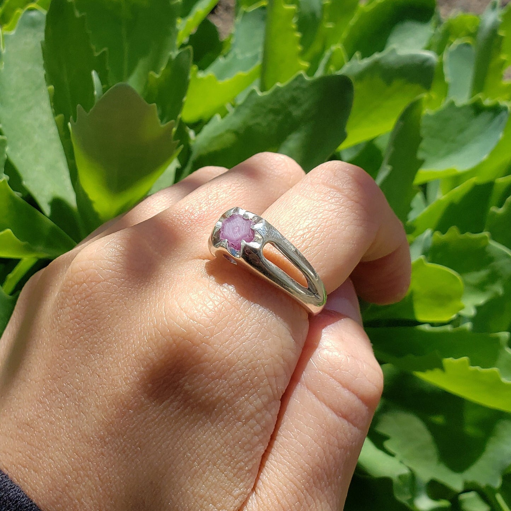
The vector from the surface at (x=16, y=401) to the pink gemstone near (x=236, y=230) has a length of 48 millimeters.
How much farther the green leaf near (x=279, y=125) is than the pink gemstone near (x=236, y=230) from the camera: 41 millimeters.
The range from the camera to the surface at (x=16, y=401) is 137 millimeters.
The camera is separated from the surface at (x=251, y=365) by 129 millimeters.
A straight line from the green leaf near (x=279, y=125) to the surface at (x=251, y=365) would be 64 millimeters long.
Between the surface at (x=294, y=382) and the surface at (x=277, y=170), the lens is nearest to the surface at (x=294, y=382).
